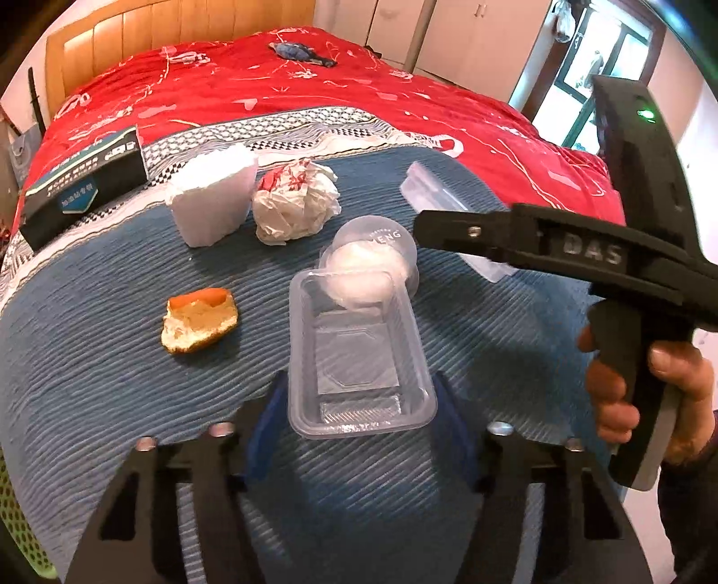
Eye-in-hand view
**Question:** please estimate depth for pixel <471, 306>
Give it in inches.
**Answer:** It's roughly 7.0 inches from the lens.

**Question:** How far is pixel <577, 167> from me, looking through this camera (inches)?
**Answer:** It's 23.0 inches away.

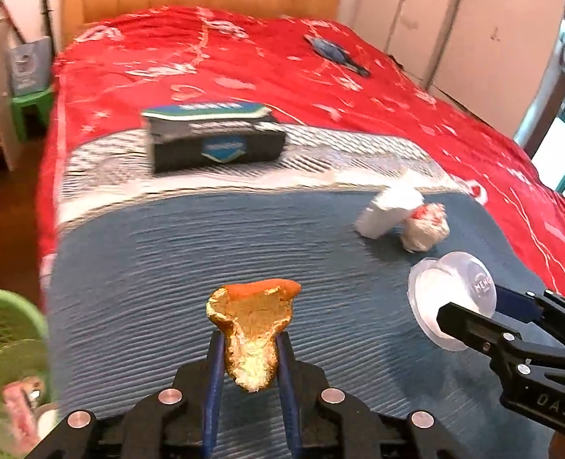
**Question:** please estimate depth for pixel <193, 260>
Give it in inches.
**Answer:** It's roughly 9.2 inches from the lens.

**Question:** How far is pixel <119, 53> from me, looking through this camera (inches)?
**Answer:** It's 29.4 inches away.

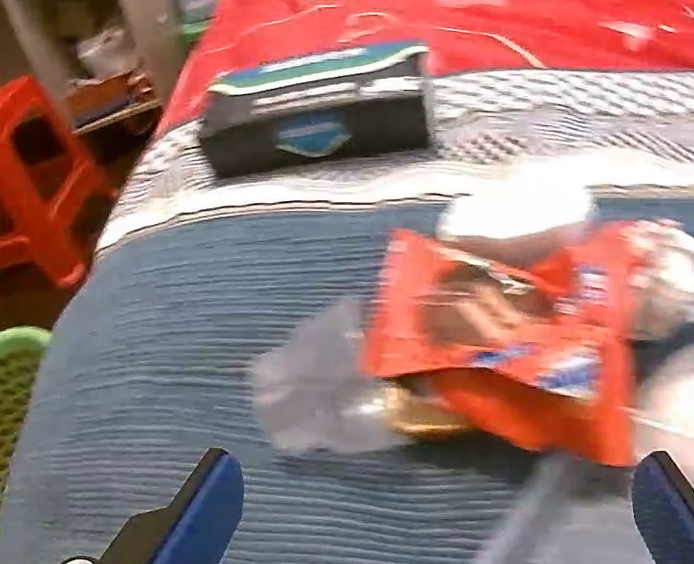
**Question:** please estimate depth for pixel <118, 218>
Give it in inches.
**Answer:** It's roughly 18.2 inches from the lens.

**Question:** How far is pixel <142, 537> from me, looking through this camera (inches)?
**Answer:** It's 3.2 inches away.

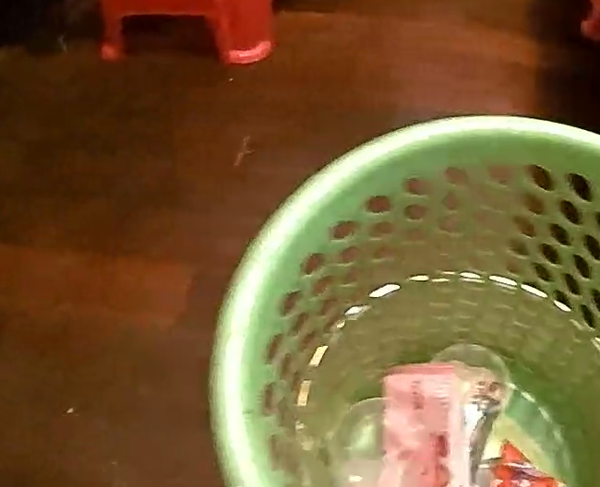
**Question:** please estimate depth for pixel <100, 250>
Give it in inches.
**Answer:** It's roughly 30.6 inches from the lens.

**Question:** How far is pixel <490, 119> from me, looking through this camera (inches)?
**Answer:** It's 10.7 inches away.

